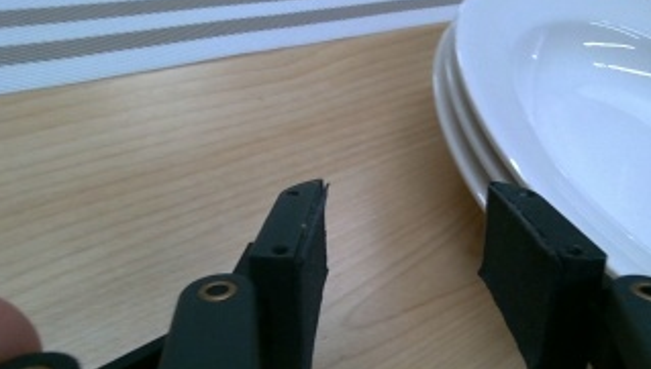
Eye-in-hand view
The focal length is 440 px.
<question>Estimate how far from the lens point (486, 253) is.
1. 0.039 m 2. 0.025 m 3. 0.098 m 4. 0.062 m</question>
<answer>3. 0.098 m</answer>
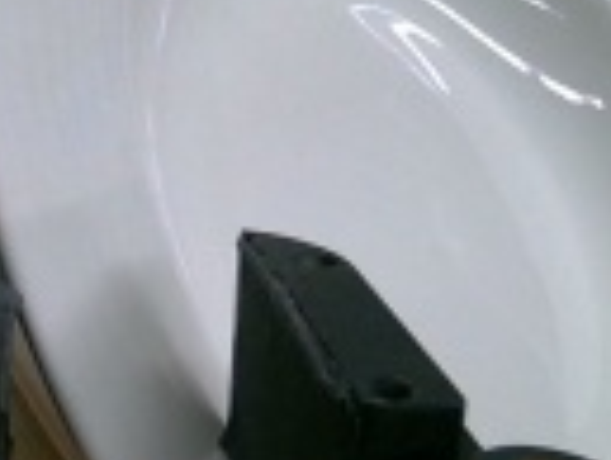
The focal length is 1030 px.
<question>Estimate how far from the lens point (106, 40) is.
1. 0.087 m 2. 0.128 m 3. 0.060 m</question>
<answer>2. 0.128 m</answer>
